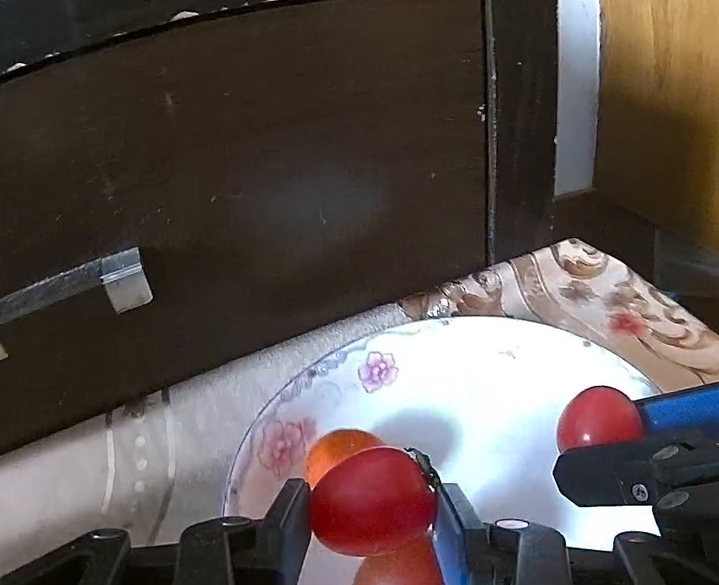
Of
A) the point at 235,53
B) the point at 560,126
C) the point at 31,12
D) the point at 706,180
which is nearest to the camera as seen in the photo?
the point at 31,12

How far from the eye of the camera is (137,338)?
261 mm

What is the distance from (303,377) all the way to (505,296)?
132 mm

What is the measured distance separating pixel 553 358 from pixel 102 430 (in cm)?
22.1

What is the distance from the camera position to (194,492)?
0.244 metres

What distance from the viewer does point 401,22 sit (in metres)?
0.245

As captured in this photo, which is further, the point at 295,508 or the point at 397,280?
the point at 397,280

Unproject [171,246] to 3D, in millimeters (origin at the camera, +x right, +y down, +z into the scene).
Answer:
(-84, -22, 250)

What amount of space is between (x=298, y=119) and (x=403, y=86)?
53 millimetres

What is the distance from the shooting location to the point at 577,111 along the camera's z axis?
821mm

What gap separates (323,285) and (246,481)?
0.113m

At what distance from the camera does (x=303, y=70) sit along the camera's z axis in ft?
0.784

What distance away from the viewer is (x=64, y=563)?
77mm

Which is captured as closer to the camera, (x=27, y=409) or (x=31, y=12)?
(x=31, y=12)

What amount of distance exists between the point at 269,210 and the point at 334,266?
4.8 centimetres

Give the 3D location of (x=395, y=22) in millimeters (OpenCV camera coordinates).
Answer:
(16, -124, 245)

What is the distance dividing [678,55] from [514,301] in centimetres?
56.7

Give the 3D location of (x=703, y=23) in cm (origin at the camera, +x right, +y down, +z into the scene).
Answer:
(42.7, -35.4, 58.0)

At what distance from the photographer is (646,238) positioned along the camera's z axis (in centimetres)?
81.0

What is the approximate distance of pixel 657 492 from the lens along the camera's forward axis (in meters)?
0.120

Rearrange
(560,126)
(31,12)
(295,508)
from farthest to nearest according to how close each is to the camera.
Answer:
(560,126), (31,12), (295,508)

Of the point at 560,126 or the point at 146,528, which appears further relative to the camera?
the point at 560,126

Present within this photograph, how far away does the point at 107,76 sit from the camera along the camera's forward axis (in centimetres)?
20.5
